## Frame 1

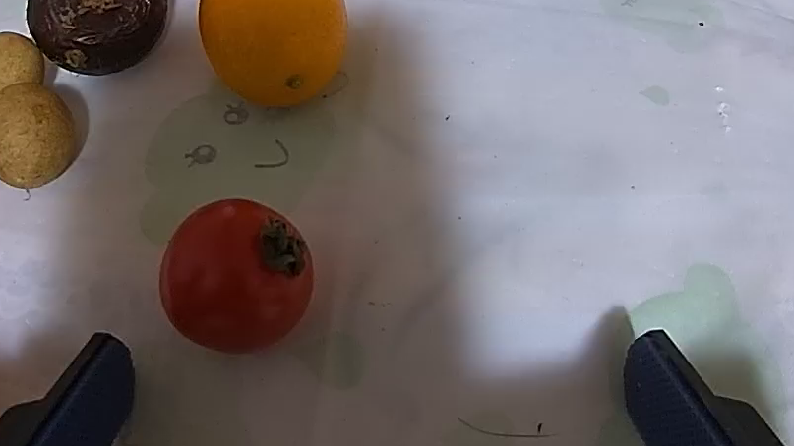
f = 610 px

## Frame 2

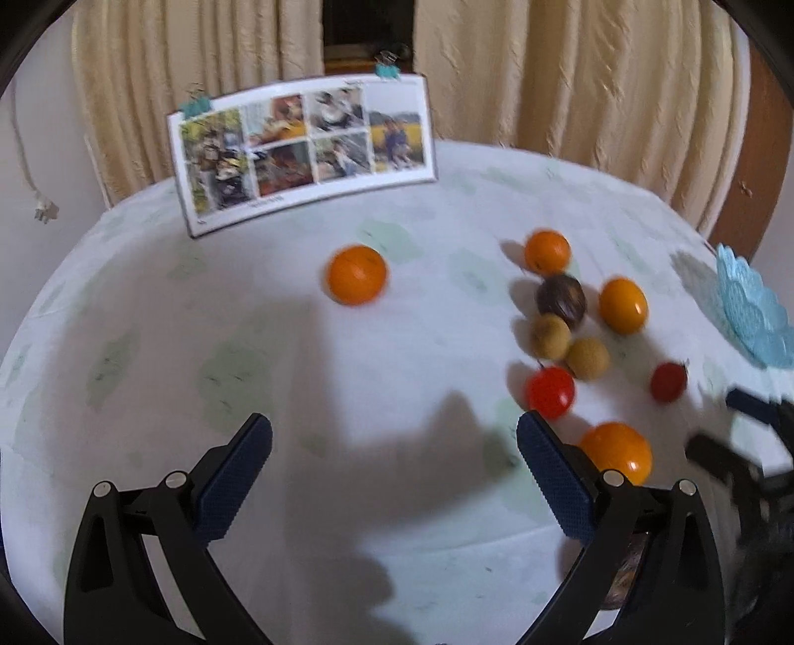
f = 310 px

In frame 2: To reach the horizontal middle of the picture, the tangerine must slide left.
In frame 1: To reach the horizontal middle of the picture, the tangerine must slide right.
